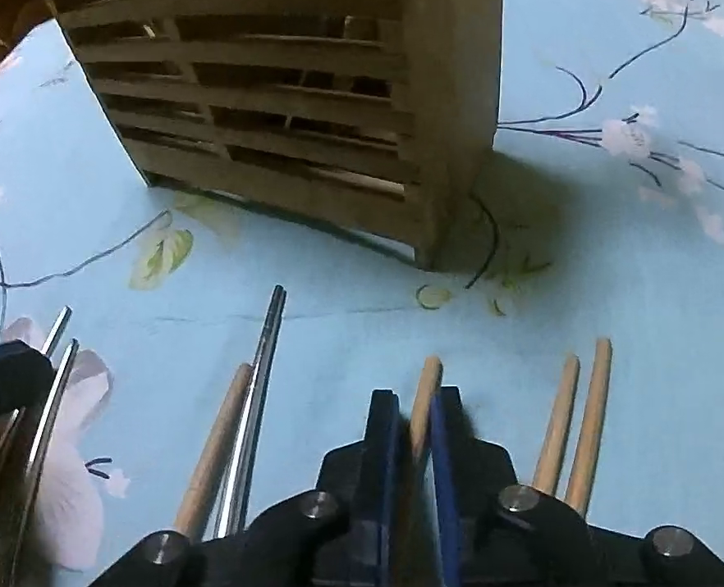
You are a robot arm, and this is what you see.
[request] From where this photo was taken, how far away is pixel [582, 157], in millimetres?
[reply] Around 168 mm.
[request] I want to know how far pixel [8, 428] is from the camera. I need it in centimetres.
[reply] Around 14.3 cm.
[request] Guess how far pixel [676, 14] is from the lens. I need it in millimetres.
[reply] Around 228 mm.
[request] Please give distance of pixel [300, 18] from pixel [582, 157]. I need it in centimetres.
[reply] Around 11.5 cm.
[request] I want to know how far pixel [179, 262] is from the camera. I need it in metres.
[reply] Around 0.174 m.
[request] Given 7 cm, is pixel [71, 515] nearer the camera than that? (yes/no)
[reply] No.
